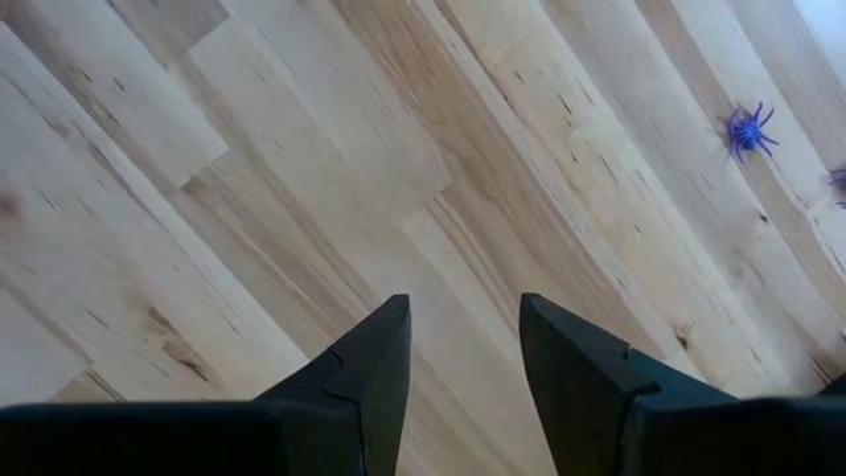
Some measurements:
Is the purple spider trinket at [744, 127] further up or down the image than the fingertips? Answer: The purple spider trinket at [744, 127] is further up in the image.
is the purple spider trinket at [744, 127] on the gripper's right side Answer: yes
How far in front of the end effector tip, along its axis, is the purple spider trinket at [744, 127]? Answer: 163 mm from the fingertips.
